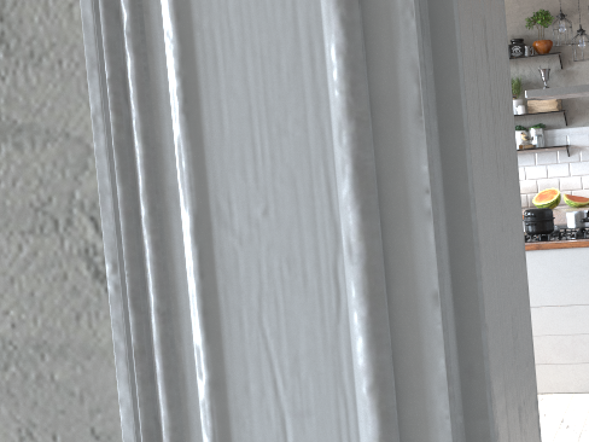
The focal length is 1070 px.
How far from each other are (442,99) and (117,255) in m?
0.20

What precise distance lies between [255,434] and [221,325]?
0.21ft

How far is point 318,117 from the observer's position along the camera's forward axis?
573 mm

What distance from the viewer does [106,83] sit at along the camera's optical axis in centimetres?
61

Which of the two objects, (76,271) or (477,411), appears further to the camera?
(76,271)

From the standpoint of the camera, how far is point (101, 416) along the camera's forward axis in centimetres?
66

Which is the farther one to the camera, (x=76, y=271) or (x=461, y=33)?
(x=76, y=271)

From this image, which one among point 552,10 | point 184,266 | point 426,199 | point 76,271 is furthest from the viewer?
point 552,10

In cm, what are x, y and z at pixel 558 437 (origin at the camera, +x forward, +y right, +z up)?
(510, 127, -104)

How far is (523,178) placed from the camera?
9240mm

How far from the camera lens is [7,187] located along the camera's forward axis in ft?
2.20

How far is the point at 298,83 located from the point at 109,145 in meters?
0.12

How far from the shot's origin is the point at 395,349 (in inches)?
22.6

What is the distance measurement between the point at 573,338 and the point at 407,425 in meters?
5.57

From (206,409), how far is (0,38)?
0.26m

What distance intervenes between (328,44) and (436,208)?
0.34ft

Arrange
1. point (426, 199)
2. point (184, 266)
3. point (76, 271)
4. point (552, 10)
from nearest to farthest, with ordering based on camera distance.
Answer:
1. point (426, 199)
2. point (184, 266)
3. point (76, 271)
4. point (552, 10)

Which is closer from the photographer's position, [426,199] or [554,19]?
[426,199]

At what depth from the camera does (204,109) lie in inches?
23.5

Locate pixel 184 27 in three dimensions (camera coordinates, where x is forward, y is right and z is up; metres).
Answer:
(0.59, -0.06, 0.11)

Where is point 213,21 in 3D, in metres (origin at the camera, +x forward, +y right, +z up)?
(0.59, -0.04, 0.11)

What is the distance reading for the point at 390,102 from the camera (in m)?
0.56

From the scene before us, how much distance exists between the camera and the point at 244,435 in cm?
60
